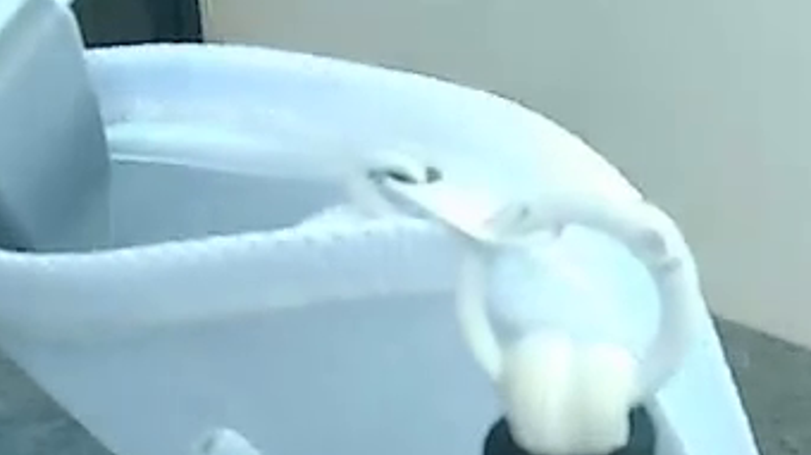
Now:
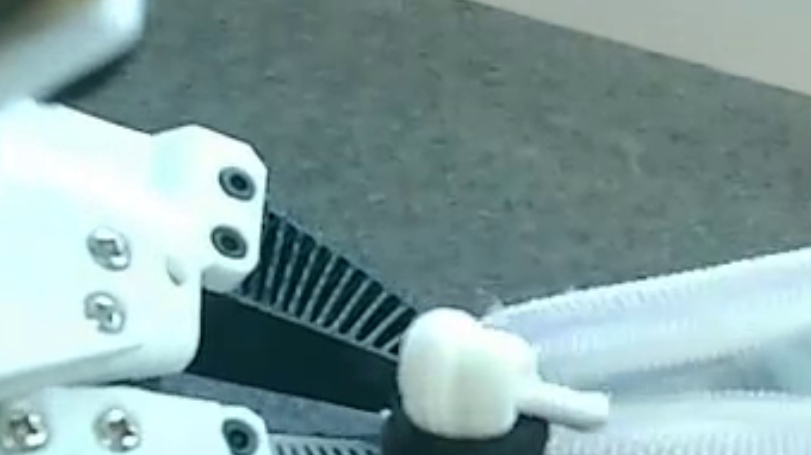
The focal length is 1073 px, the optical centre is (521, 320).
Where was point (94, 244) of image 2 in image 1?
out of view
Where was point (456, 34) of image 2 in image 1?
out of view
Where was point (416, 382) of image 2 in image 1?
moved
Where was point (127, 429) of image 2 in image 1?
out of view
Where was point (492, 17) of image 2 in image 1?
out of view
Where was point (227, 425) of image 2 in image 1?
out of view
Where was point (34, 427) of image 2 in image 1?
out of view
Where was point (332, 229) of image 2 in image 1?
out of view
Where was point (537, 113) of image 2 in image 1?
out of view
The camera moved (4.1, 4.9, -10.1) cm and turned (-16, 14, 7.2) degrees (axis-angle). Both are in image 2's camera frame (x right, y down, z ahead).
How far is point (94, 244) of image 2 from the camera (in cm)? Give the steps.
Match in image 1: out of view, so can't triangulate
Depth by eye ≈ 12.9 cm
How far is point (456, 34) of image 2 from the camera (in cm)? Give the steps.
Match in image 1: out of view, so can't triangulate
Depth by eye ≈ 54.4 cm
